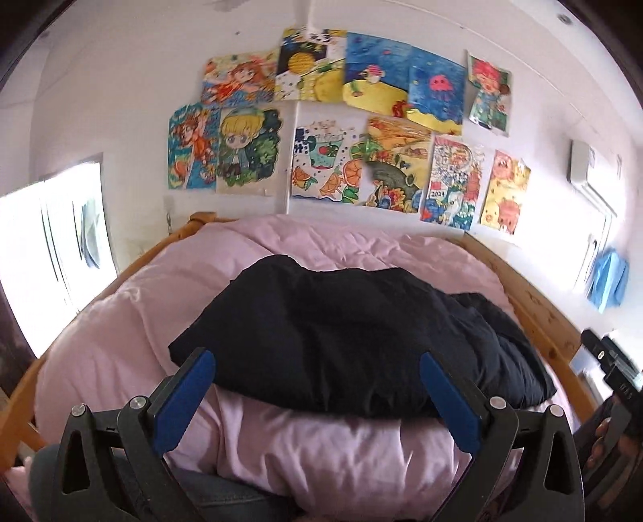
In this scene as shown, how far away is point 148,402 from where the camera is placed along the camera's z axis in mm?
65

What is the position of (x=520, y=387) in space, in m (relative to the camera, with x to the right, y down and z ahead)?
(0.256, 0.132, 0.219)

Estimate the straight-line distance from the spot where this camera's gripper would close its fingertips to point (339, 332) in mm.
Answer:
101

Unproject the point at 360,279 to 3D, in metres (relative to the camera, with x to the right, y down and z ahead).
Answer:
(0.056, -0.004, 0.328)

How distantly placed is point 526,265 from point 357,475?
1394 mm

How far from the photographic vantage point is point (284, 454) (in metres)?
0.20

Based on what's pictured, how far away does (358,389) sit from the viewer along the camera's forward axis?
19.5 cm

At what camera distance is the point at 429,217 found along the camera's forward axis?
950 mm

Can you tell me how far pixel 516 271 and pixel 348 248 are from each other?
21.95 inches

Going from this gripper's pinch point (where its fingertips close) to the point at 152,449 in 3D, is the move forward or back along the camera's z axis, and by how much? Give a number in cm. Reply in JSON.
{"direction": "back", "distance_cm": 8.6}

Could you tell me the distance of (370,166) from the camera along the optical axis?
857 millimetres

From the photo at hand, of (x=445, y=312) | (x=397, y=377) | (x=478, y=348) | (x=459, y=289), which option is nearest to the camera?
(x=397, y=377)

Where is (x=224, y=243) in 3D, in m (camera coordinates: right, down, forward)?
(-0.249, -0.104, 0.623)

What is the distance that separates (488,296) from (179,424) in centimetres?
75.6

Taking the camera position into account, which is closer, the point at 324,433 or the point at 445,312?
the point at 324,433

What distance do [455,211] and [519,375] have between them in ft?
2.92

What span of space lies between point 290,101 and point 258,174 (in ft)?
1.03

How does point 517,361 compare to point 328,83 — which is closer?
point 517,361

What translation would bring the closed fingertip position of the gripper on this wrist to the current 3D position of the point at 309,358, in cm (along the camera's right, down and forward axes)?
(-0.7, 2.8, 7.2)

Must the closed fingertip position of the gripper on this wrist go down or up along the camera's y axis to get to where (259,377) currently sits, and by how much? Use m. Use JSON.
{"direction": "down", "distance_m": 0.041}

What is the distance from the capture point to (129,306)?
271 millimetres

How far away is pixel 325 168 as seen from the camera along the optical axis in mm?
865

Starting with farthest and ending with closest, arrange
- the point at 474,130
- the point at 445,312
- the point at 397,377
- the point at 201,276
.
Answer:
the point at 474,130 > the point at 201,276 > the point at 445,312 > the point at 397,377

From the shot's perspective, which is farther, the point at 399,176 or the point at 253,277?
the point at 399,176

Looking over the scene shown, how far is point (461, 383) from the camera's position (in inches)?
3.11

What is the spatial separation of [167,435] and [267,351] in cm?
13.7

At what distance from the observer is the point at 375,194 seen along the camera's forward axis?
35.96 inches
